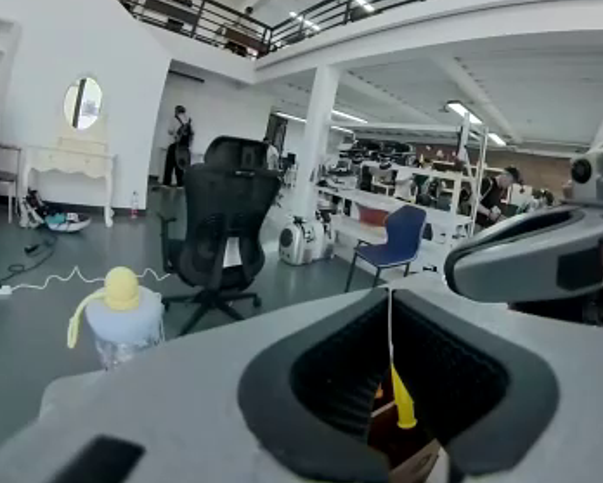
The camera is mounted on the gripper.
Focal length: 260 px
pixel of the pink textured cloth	can't see any pink textured cloth
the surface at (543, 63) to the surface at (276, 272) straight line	3.76 meters
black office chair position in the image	(220, 220)
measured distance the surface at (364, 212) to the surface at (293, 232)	1.15 meters
